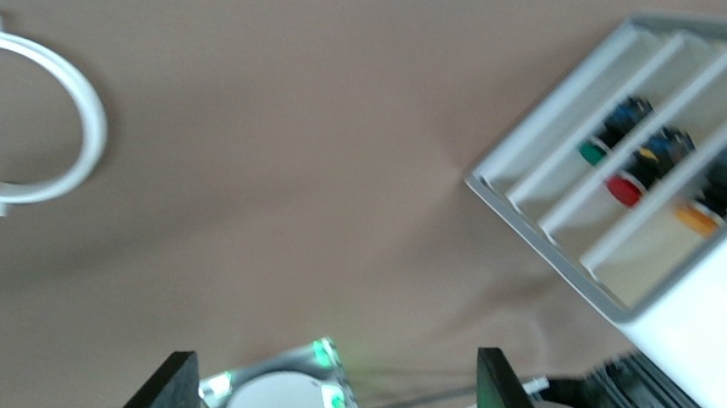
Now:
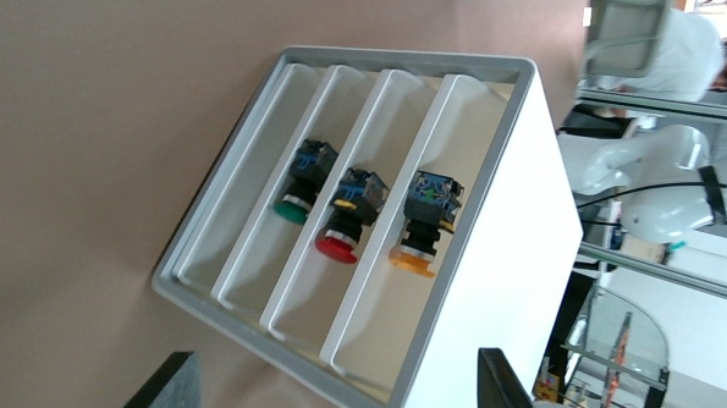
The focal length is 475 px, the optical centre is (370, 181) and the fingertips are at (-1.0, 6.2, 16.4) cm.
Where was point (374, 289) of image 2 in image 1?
[650, 233]
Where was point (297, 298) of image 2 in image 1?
[575, 221]
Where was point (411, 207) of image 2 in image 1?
[716, 171]
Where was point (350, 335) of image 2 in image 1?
[613, 258]
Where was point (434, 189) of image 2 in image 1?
out of view
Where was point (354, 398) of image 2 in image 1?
[601, 301]
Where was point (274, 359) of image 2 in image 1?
[545, 256]
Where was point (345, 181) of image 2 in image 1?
[655, 137]
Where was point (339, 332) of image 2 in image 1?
[602, 250]
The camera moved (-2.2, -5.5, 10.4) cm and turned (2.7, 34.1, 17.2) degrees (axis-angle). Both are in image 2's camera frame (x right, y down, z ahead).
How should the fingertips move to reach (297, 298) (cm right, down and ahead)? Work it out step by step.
Same point in image 1: (575, 221)
Lens distortion: small
Without the rotation = (575, 221) rotated by (-2.7, -34.1, -17.2) degrees = (290, 223)
Disparity in y = 223 − 298 = -75 px
Pixels from centre = 223 − 181 = 42 px
Depth = (focal length × move down − pixels from centre × move ahead) ÷ disparity = (475 × (-5.5) − 42 × 10.4) ÷ (-75) = (-2612.5 − 436.8) ÷ (-75) = -3049.3 ÷ (-75) = 40.7 cm
Right of the camera = (x − centre x) × depth ÷ focal length = (297 − 370) × 40.7 ÷ 475 = -6.3 cm
Down from the camera = (y − centre y) × depth ÷ focal length = (298 − 181) × 40.7 ÷ 475 = 10.0 cm
From the fingertips = (right, down, depth) − fingertips = (-6.3, 10.0, 40.7) − (-1.0, 6.2, 16.4) = (-5.3, 3.8, 24.3) cm
Between the fingers? no
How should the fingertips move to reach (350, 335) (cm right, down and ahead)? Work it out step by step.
Same point in image 1: (613, 258)
Lens distortion: small
Without the rotation = (613, 258) rotated by (-2.7, -34.1, -17.2) degrees = (329, 244)
Disparity in y = 244 − 335 = -91 px
Pixels from centre = 244 − 181 = 63 px
Depth = (focal length × move down − pixels from centre × move ahead) ÷ disparity = (475 × (-5.5) − 63 × 10.4) ÷ (-91) = (-2612.5 − 655.2) ÷ (-91) = -3267.7 ÷ (-91) = 35.9 cm
Right of the camera = (x − centre x) × depth ÷ focal length = (350 − 370) × 35.9 ÷ 475 = -1.5 cm
Down from the camera = (y − centre y) × depth ÷ focal length = (335 − 181) × 35.9 ÷ 475 = 11.6 cm
From the fingertips = (right, down, depth) − fingertips = (-1.5, 11.6, 35.9) − (-1.0, 6.2, 16.4) = (-0.5, 5.4, 19.5) cm
Between the fingers? no
